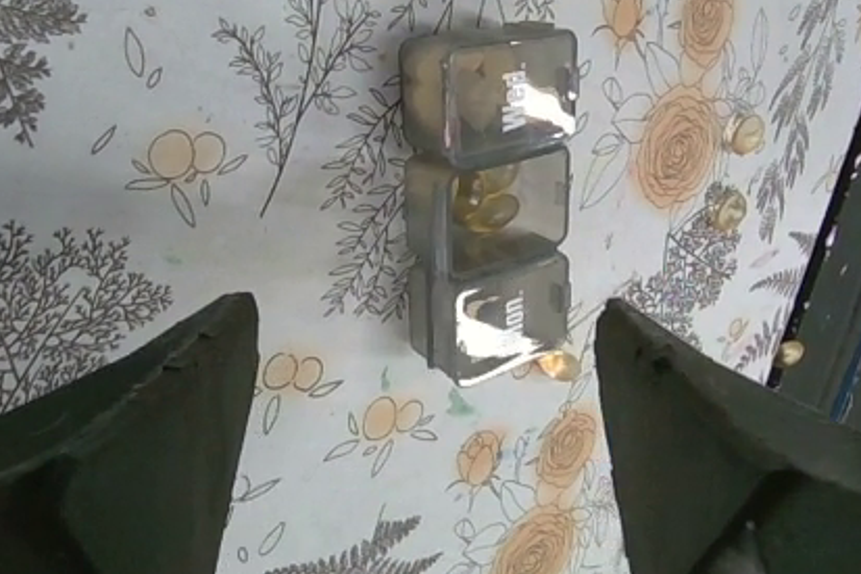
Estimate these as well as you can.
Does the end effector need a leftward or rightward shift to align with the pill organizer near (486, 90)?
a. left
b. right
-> b
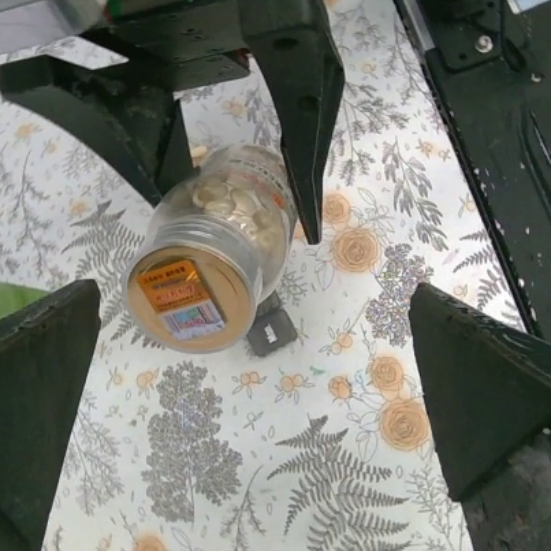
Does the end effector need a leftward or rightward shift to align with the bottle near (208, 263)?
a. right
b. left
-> b
